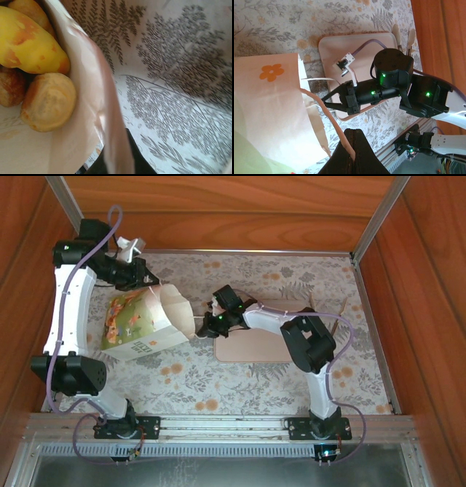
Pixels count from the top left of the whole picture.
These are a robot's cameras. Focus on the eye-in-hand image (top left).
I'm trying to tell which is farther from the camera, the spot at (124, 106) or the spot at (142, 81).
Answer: the spot at (124, 106)
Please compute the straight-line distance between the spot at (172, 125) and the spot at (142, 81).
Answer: Roughly 4.5 cm in a straight line.
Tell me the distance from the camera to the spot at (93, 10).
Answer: Roughly 14.3 cm from the viewpoint.
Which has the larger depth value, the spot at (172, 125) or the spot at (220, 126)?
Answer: The spot at (172, 125) is farther.
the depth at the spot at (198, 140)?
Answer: Somewhere near 10.5 cm.
